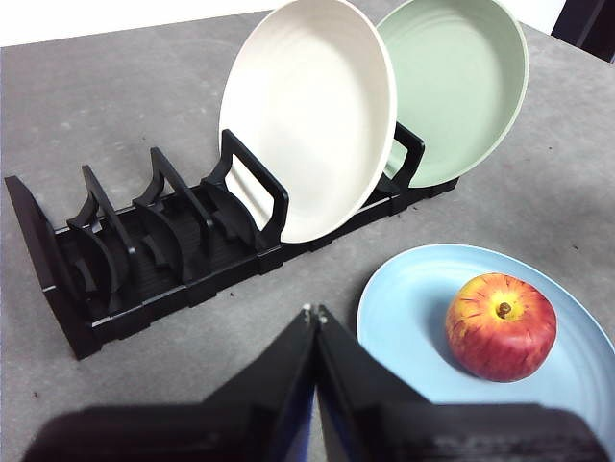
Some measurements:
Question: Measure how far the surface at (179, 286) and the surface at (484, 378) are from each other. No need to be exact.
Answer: ~23 cm

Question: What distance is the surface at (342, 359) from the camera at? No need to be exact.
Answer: ~10 cm

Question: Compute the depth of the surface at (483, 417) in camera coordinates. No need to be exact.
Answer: ~6 cm

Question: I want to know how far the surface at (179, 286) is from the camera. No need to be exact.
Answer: ~33 cm

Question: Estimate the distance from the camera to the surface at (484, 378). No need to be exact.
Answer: ~31 cm

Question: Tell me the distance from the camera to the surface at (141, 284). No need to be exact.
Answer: ~34 cm

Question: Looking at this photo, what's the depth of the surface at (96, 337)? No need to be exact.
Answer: ~31 cm

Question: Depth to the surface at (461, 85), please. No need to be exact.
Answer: ~44 cm

